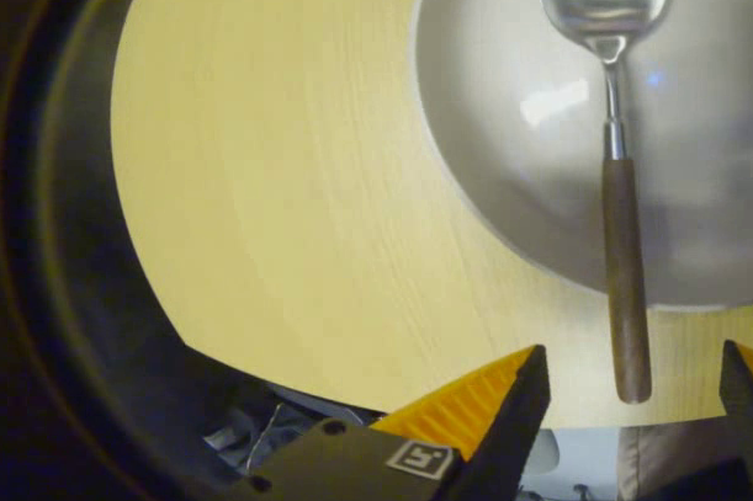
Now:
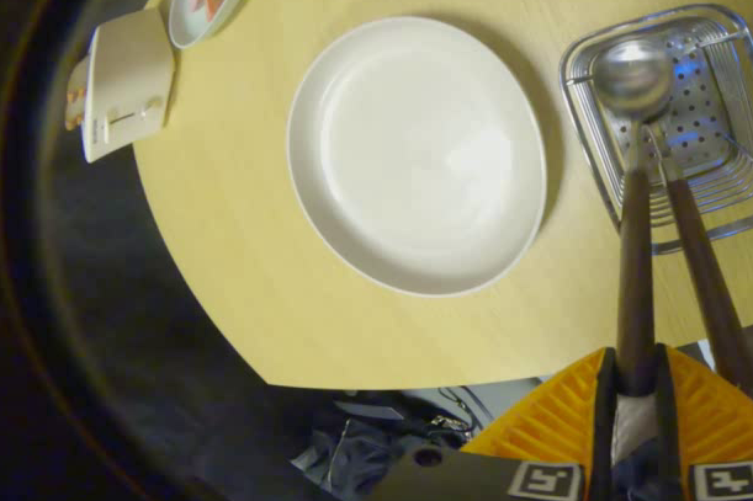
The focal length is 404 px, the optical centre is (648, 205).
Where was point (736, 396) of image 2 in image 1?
on the gripper
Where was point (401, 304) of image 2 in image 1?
[506, 300]
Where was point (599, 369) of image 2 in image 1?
on the gripper
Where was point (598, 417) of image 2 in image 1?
on the gripper
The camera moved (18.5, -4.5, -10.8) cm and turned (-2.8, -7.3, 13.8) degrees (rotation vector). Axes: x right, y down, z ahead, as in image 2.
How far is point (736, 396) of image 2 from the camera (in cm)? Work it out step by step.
Match in image 1: it moves with the camera, so can't triangulate
Depth ≈ 9.9 cm
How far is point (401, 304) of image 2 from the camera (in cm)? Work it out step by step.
Match in image 1: (506, 300)
Lens distortion: too large to triangulate
Depth ≈ 29.6 cm
